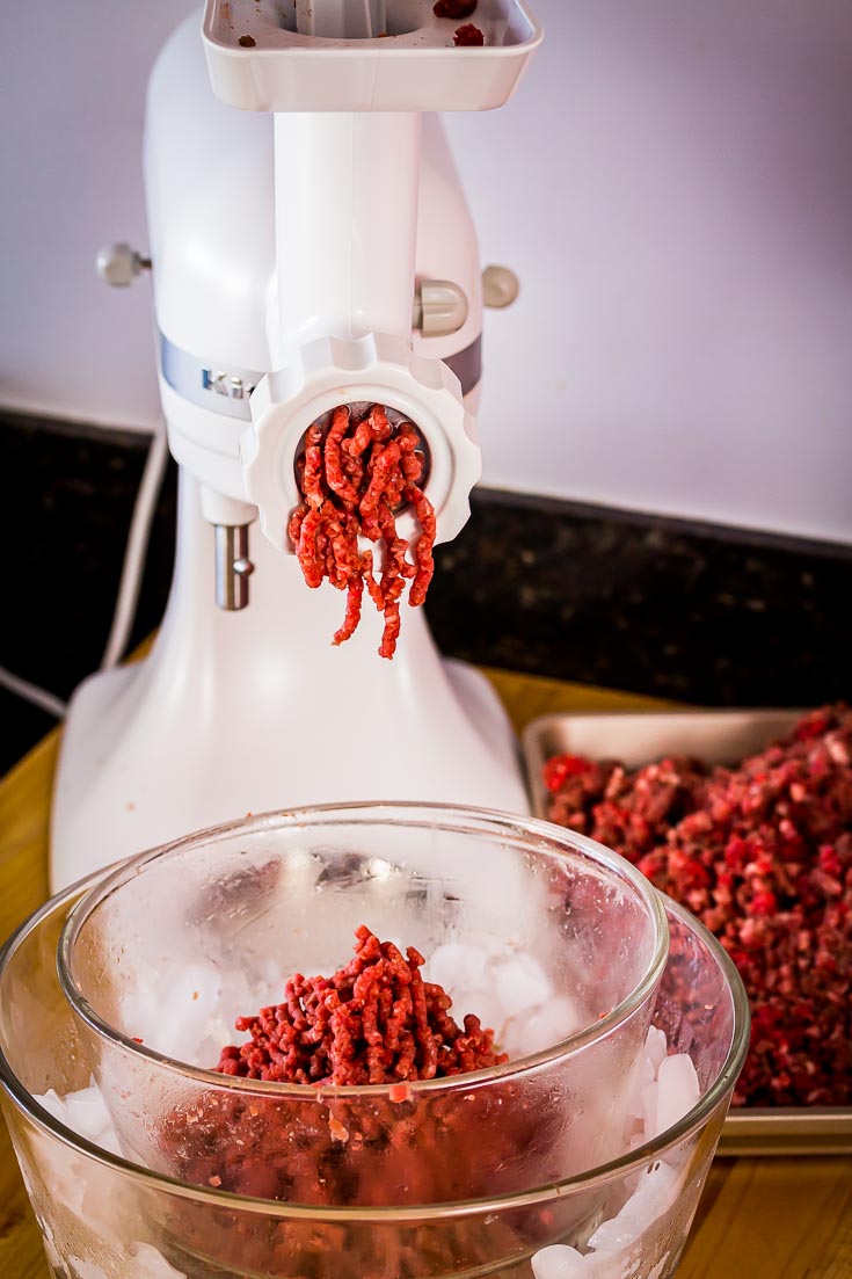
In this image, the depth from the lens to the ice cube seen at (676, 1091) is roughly 65.7 cm.
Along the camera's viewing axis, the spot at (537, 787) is 92.9 cm out.
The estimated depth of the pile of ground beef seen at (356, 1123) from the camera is 60.3 cm.
